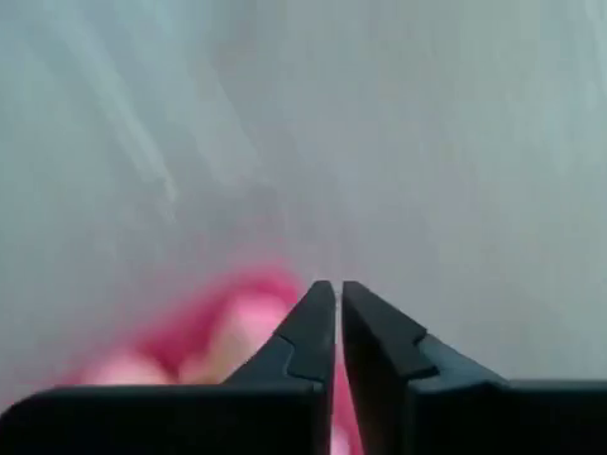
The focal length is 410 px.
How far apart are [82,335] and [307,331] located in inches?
7.54

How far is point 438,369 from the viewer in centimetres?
6.1

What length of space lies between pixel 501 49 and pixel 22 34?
26.0 centimetres

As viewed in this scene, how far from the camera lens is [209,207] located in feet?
0.729

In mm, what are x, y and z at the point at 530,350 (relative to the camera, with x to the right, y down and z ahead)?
(137, 74, 244)

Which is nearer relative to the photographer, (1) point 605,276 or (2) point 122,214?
(2) point 122,214

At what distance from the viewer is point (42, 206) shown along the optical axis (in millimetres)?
214

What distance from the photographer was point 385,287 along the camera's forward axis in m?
0.234

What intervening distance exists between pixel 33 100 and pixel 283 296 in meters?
0.167

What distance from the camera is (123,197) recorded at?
218 mm

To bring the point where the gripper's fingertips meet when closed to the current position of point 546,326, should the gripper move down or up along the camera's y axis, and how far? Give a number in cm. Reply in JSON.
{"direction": "down", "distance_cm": 4.1}

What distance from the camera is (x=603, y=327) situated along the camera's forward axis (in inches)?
9.77

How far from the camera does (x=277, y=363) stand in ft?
0.207

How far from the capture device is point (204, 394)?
0.035 m

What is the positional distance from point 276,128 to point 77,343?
0.158 meters

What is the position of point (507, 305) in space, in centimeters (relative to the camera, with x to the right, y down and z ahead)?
(12.1, 4.6, 24.1)

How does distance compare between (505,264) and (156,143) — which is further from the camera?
(505,264)

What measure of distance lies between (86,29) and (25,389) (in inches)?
7.63

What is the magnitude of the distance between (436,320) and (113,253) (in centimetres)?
18.5

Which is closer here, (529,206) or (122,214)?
(122,214)

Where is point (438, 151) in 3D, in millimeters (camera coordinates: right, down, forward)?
(77, -44, 233)

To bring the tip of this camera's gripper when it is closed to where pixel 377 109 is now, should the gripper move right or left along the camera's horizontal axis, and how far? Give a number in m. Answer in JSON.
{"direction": "right", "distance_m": 0.031}

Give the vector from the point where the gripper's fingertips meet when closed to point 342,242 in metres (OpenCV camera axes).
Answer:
(0.011, -0.011, 0.121)

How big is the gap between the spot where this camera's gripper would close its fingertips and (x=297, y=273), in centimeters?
12.0

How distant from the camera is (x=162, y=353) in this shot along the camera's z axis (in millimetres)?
223
